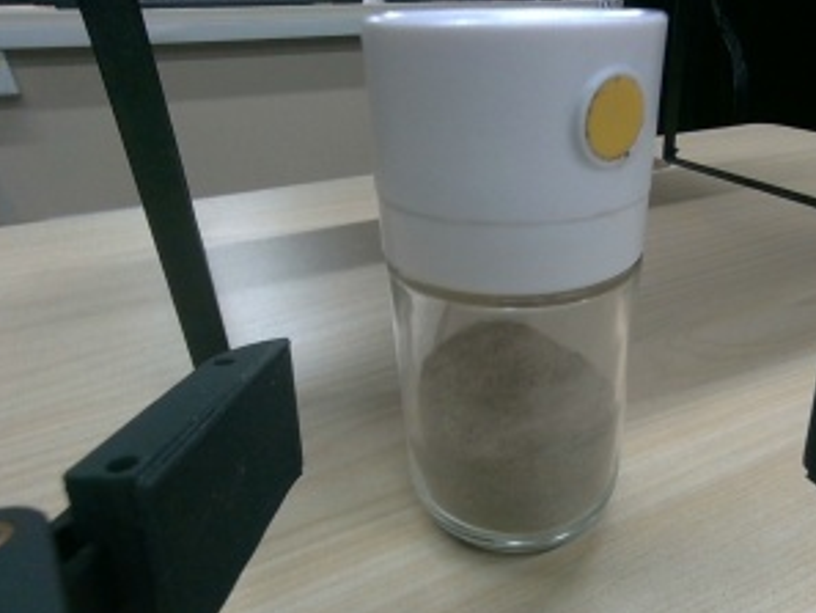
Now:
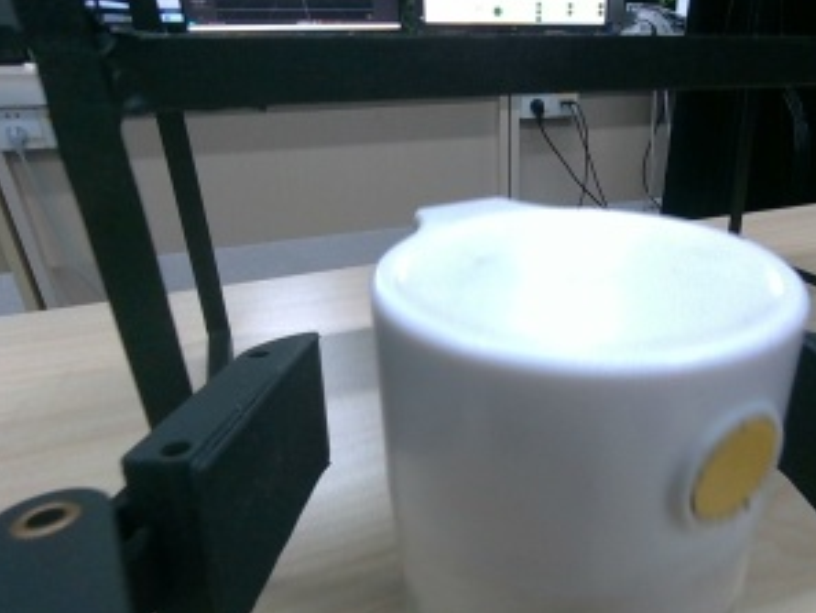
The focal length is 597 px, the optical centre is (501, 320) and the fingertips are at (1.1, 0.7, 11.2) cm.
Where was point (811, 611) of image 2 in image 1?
[719, 392]
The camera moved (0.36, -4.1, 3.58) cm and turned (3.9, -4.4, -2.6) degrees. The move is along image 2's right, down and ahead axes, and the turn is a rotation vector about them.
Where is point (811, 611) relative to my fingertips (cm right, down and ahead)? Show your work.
Match in image 1: (719, 392)
Lens distortion: small
Without the rotation = (719, 392) rotated by (-3.9, 4.4, 2.6) degrees = (771, 448)
Shift in y = 448 - 611 = -163 px
Pixels from centre = 448 - 320 = 128 px
Depth = (focal length * move down - pixels from centre * move ahead) / shift = (597 * (-4.1) - 128 * 3.58) / (-163) = (-2447.7 - 458.24) / (-163) = -2905.94 / (-163) = 17.8 cm
Right of the camera = (x - centre x) * depth / focal length = (811 - 501) * 17.8 / 597 = 9.2 cm
Down from the camera = (y - centre y) * depth / focal length = (611 - 320) * 17.8 / 597 = 8.7 cm
From the fingertips = (right, down, depth) - fingertips = (9.2, 8.7, 17.8) - (1.1, 0.7, 11.2) = (8.1, 8.0, 6.6) cm
If I closed now, would that point be between the fingertips? no
